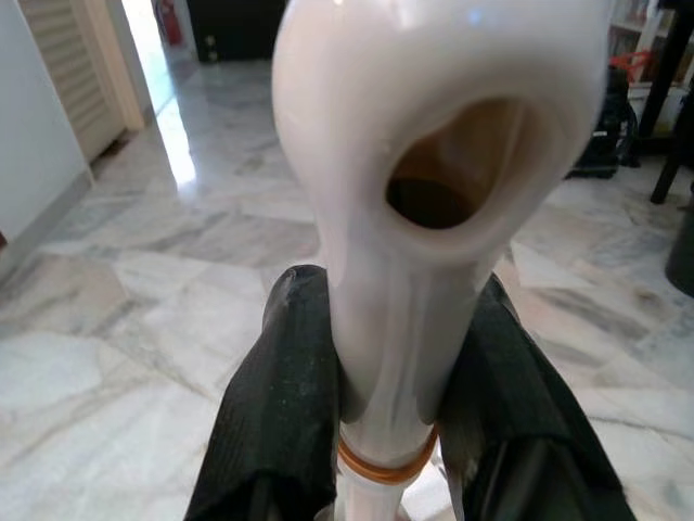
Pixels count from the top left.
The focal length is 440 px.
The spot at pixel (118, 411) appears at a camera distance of 38in.
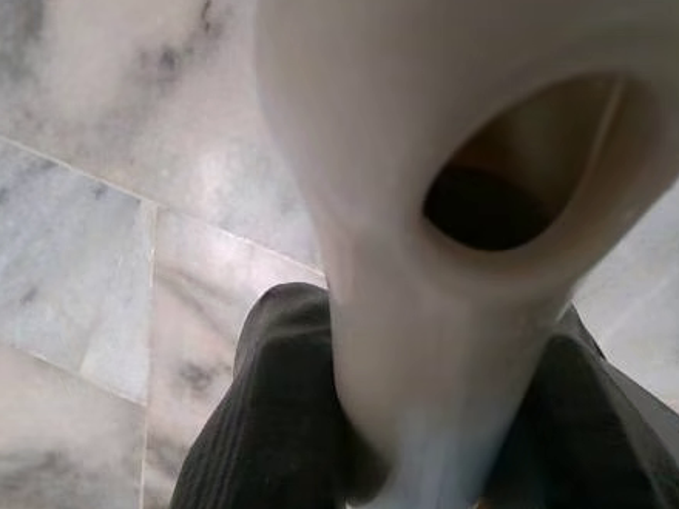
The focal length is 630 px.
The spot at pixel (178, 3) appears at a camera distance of 25in.
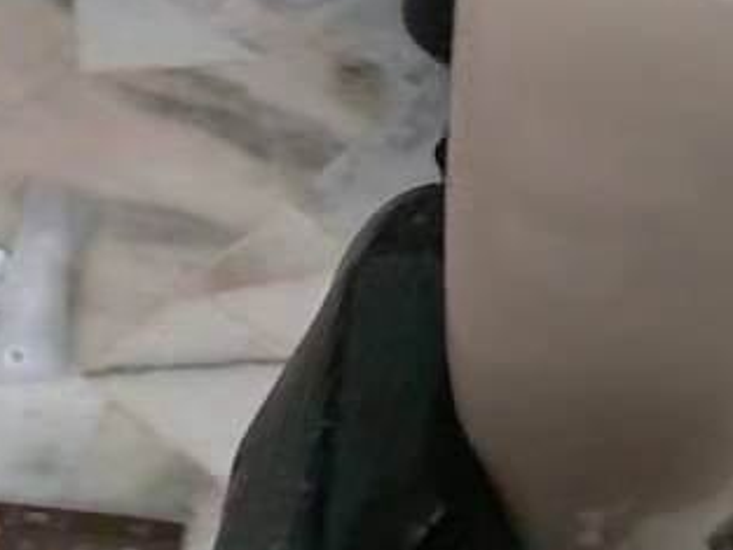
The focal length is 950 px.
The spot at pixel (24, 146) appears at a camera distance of 42in.
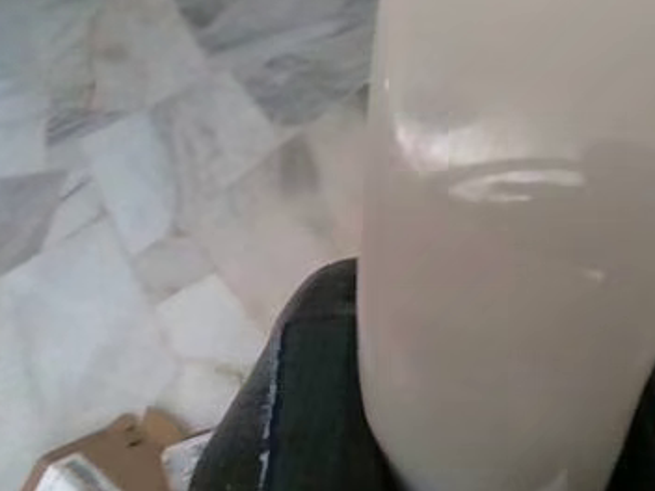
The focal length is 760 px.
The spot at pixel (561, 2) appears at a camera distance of 3in.
